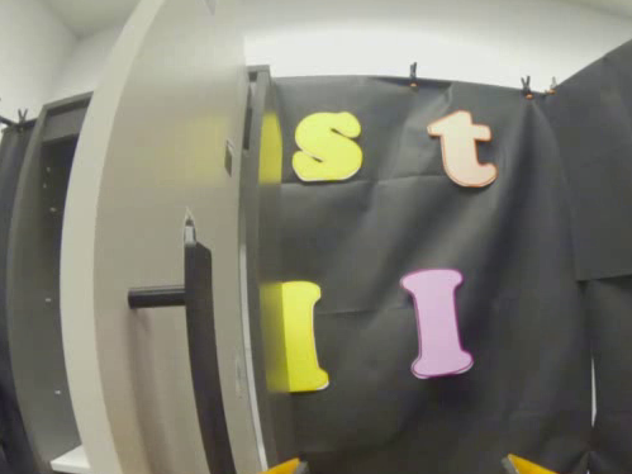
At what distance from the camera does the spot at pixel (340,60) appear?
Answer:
1.300 metres
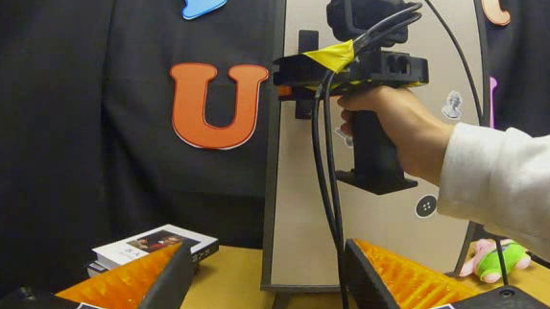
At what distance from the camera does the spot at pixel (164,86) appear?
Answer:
0.928 metres
